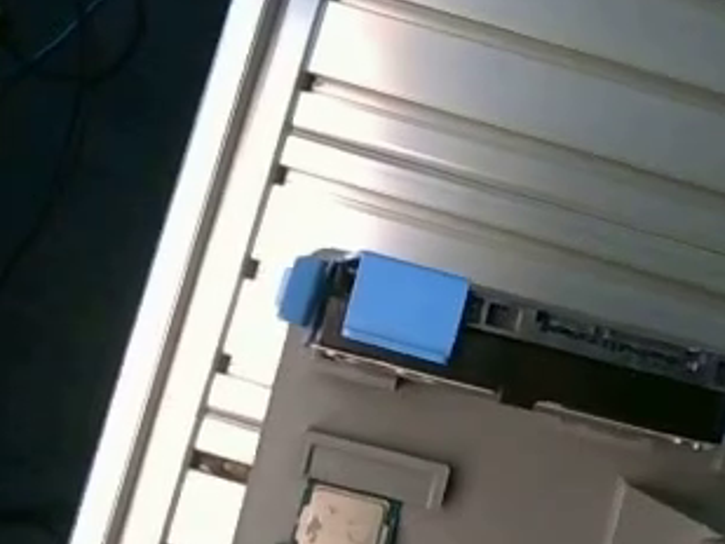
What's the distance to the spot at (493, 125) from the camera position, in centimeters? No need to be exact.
38 cm
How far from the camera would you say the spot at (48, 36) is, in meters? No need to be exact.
1.24 m
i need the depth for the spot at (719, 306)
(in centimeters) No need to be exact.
37 cm
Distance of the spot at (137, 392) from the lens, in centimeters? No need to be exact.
38 cm
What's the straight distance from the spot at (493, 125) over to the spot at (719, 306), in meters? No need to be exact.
0.12 m
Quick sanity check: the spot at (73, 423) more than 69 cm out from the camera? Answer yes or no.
yes
